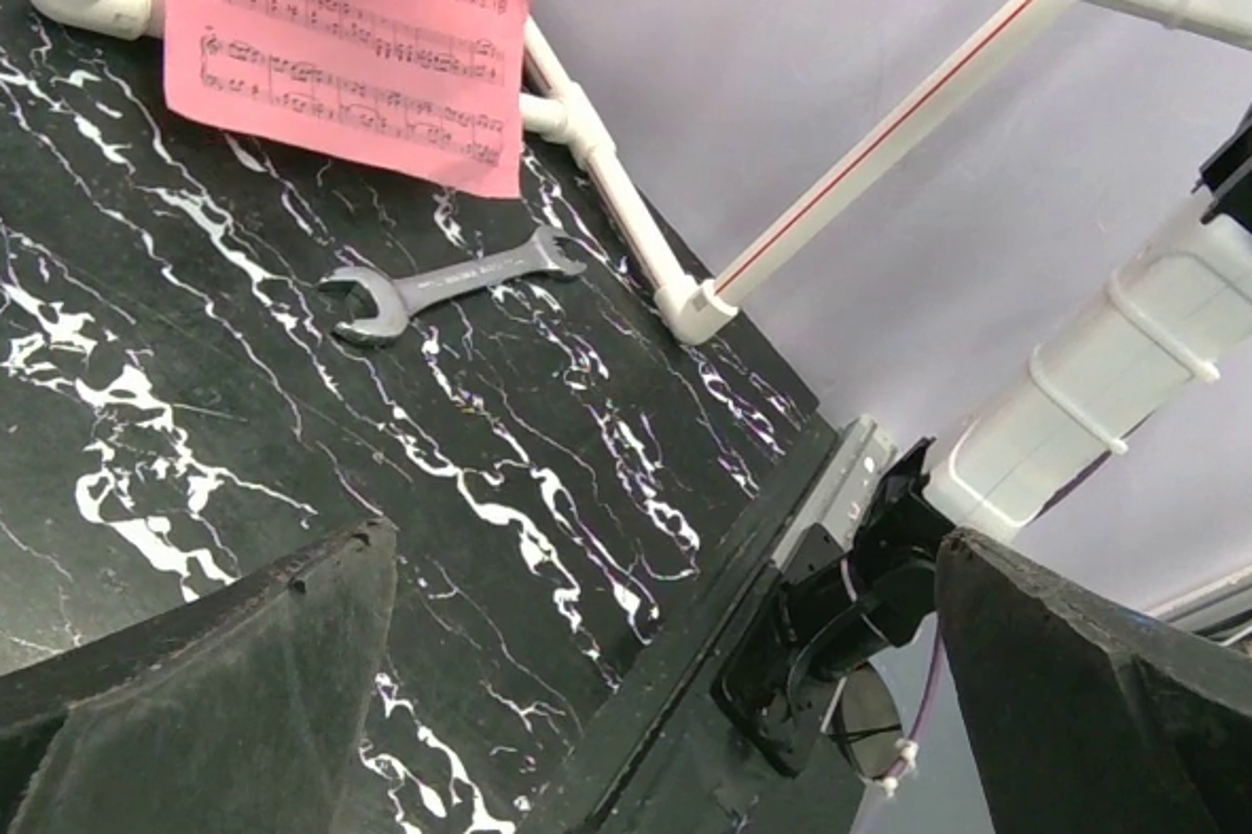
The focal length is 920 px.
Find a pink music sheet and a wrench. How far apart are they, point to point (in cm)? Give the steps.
Pink music sheet: at (346, 17), depth ≈ 49.2 cm
Wrench: at (414, 293), depth ≈ 50.9 cm
Difference across the image ≈ 15.1 cm
Depth difference = 50.9 − 49.2 = 1.7 cm
Total distance = √(difference across the image² + depth difference²) = √(15.1² + 1.7²) = 15.2 cm
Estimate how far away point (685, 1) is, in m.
0.73
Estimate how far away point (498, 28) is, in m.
0.54
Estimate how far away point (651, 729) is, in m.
0.47
